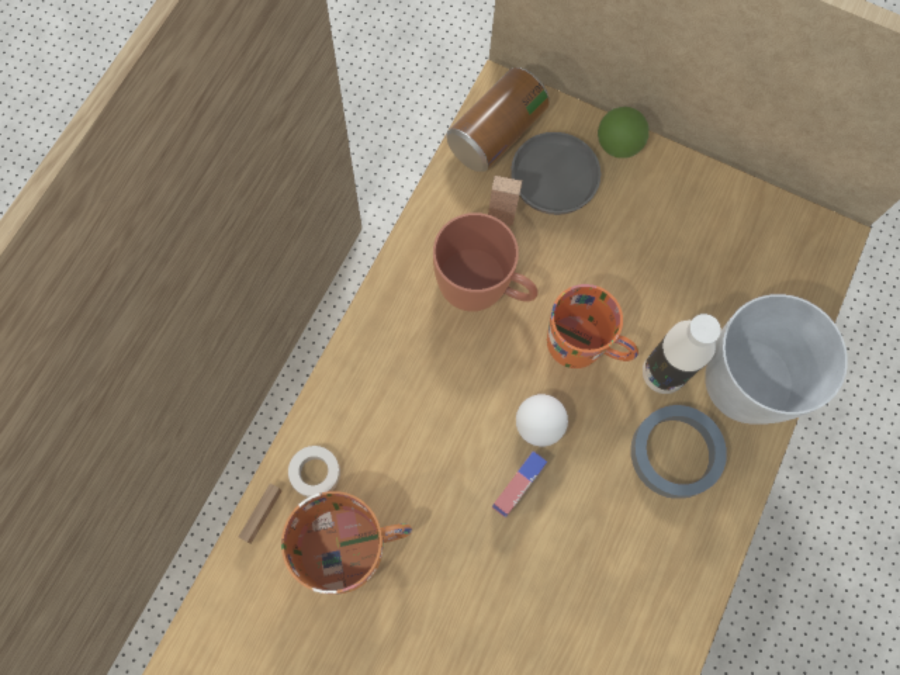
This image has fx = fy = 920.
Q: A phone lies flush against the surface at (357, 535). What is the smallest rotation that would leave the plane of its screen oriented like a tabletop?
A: 0 degrees
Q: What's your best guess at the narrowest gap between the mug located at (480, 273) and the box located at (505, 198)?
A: 3 centimeters
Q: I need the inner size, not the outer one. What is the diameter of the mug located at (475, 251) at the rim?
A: 9 centimeters
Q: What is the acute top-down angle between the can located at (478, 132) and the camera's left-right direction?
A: 48 degrees
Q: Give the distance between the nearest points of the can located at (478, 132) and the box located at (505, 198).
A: 4 centimeters
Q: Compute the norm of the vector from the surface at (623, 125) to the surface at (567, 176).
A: 9 centimeters
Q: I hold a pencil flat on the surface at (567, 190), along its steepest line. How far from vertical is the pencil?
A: 90 degrees
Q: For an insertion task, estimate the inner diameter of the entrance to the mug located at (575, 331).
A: 7 centimeters
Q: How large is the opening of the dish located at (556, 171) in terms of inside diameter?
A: 10 centimeters
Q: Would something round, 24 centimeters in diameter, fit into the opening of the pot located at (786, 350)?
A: nope
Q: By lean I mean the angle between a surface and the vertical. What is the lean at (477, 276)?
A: 90 degrees
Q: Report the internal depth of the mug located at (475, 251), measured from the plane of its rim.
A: 8 centimeters
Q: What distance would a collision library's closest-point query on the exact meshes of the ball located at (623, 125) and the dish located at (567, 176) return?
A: 1 centimeter
